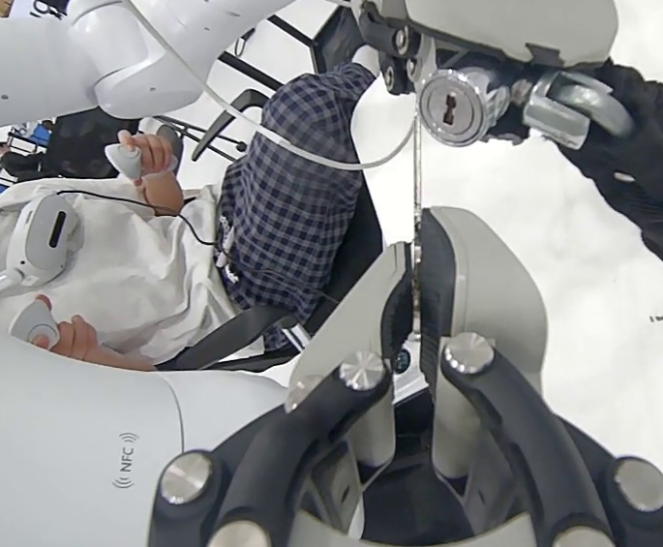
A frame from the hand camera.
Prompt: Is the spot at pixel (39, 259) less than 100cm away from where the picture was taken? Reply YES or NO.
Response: YES

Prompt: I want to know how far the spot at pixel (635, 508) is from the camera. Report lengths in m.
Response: Maybe 0.062m.

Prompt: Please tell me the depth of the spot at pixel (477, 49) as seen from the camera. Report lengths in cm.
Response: Roughly 9.8cm.

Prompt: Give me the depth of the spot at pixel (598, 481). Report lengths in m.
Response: I'd say 0.069m.

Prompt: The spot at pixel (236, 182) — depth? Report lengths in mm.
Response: It's roughly 976mm from the lens.

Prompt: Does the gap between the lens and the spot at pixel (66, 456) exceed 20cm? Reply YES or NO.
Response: YES

